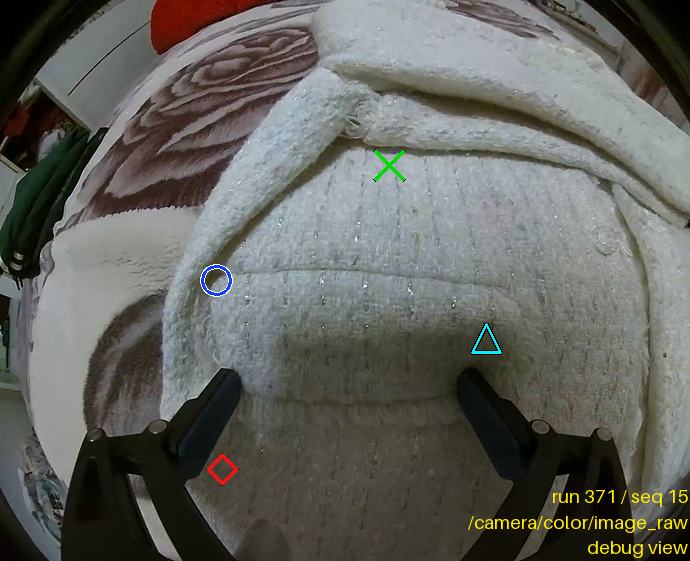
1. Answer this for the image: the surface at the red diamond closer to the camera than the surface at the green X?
Yes
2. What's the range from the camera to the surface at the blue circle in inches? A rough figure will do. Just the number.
4
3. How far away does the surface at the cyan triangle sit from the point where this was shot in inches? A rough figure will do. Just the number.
4
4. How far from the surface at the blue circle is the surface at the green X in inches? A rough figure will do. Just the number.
4
